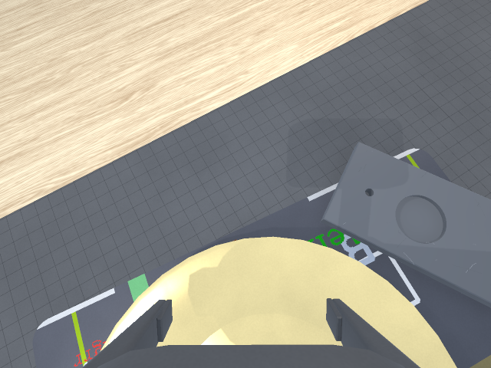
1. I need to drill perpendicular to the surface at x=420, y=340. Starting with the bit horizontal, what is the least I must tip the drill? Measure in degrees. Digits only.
76
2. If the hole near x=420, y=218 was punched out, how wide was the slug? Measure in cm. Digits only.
3.0
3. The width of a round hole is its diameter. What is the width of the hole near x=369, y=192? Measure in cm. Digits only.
0.5
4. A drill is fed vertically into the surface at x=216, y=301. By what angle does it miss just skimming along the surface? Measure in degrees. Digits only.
69
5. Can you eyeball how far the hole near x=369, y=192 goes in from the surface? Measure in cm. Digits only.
0.7
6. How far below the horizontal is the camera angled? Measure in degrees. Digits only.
71
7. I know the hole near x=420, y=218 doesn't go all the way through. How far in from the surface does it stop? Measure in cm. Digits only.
0.3
